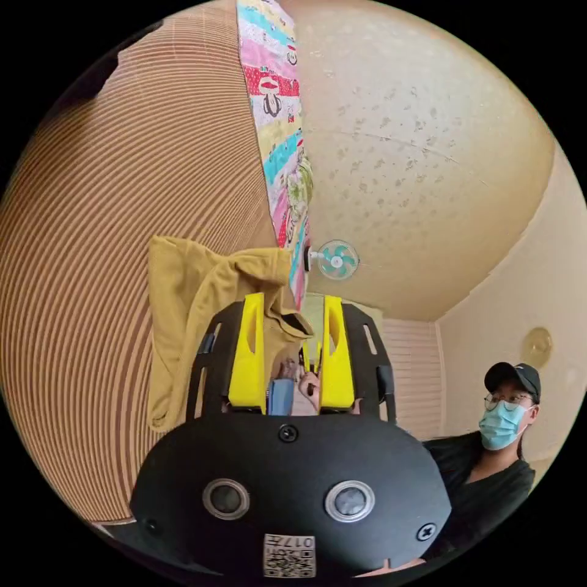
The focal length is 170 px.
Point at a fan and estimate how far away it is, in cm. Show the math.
Position in the image: (337, 260)
Opposite edges: (321, 248), (353, 272)
Span in pixels = √((353 − 321)² + (272 − 248)²) = 40 px
True span ≈ 36.8 cm
Distance from the camera = focal length × true span / span in pixels = 170 × 36.8 / 40 = 156.4 cm
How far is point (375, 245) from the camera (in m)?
1.59
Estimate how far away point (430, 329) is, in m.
2.56
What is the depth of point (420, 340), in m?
2.50
